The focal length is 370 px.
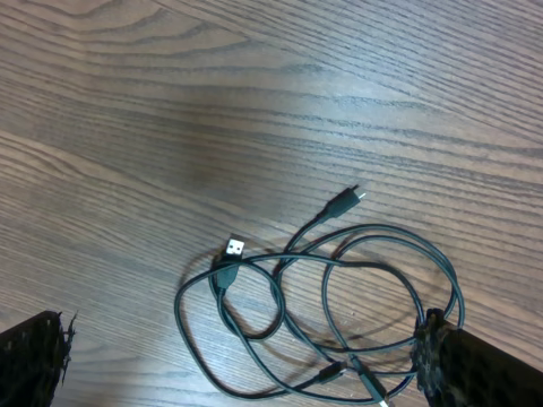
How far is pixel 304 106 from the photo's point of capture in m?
0.269

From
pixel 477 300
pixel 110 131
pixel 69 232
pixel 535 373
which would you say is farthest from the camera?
pixel 477 300

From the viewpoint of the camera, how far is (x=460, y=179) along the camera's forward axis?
0.938 feet

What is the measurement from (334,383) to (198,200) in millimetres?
206

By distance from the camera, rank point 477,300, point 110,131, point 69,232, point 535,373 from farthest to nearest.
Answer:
1. point 477,300
2. point 69,232
3. point 110,131
4. point 535,373

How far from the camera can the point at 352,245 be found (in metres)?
0.296

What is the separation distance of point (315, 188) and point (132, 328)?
200 millimetres

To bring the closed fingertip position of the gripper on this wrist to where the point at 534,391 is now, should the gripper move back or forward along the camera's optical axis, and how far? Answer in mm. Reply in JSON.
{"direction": "back", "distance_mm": 31}

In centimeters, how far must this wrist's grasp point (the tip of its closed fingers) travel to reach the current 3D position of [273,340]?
24.2

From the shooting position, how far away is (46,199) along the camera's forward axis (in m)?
0.283

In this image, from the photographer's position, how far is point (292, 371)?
33.0 centimetres

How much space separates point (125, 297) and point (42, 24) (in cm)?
22.0

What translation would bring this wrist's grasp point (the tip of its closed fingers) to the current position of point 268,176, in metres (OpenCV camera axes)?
(0.005, -0.054, 0.187)

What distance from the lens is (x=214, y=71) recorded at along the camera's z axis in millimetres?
261

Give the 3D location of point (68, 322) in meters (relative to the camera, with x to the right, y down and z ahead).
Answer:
(-0.181, 0.106, 0.313)

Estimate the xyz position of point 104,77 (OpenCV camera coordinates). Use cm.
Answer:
(-12.2, -9.2, 25.9)

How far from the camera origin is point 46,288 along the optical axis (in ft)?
0.997

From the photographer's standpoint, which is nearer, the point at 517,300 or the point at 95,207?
the point at 95,207

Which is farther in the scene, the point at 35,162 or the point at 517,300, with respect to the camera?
the point at 517,300

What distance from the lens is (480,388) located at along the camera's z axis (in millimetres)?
76

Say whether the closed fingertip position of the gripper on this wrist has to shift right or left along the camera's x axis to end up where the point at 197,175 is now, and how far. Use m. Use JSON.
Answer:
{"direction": "left", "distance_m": 0.050}

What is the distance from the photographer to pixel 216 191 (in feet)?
0.933

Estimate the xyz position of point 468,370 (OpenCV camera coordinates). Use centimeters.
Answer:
(4.1, 3.5, 7.9)

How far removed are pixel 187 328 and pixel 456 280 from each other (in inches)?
8.72

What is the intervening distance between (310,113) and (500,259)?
193mm

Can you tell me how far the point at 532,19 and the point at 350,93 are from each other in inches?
5.01

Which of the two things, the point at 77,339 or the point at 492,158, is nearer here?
the point at 492,158
